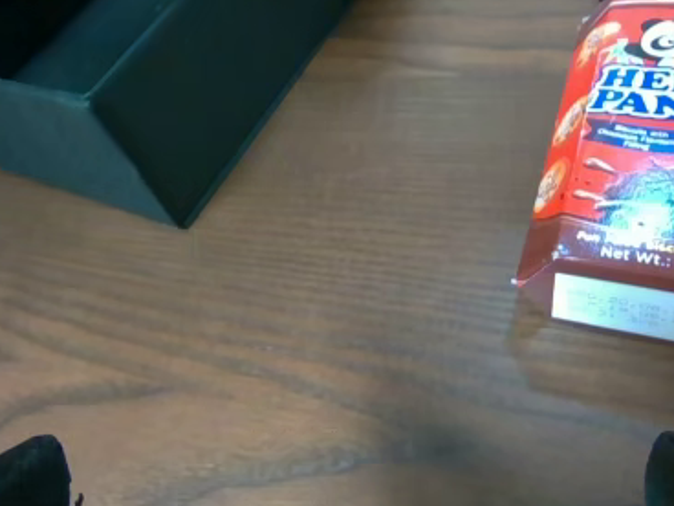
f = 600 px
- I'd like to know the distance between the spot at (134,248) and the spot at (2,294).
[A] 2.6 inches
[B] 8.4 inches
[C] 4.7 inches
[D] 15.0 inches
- A
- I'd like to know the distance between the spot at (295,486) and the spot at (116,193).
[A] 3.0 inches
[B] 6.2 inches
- B
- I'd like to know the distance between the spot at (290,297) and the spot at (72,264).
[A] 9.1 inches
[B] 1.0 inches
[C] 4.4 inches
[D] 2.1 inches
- C
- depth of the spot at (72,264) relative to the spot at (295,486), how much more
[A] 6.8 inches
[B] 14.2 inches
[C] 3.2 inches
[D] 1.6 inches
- C
